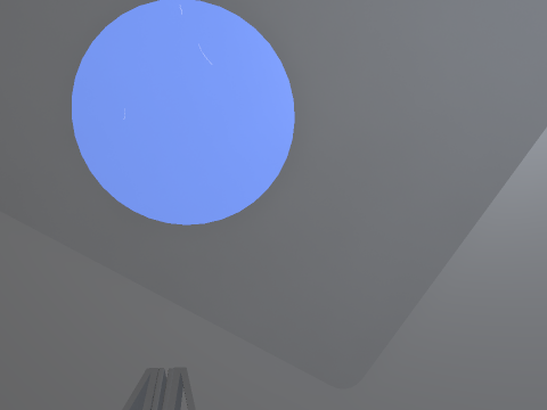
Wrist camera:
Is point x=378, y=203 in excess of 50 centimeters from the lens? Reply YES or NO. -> NO.
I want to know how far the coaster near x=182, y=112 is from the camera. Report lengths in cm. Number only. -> 21.3
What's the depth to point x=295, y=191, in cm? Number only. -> 22.7
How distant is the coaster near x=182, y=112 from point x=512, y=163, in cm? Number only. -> 14.8
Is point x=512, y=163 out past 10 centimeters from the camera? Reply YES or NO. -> YES.
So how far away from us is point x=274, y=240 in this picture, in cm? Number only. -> 23.3
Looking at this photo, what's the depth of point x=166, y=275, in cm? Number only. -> 23.6
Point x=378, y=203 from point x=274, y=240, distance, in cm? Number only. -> 5.1
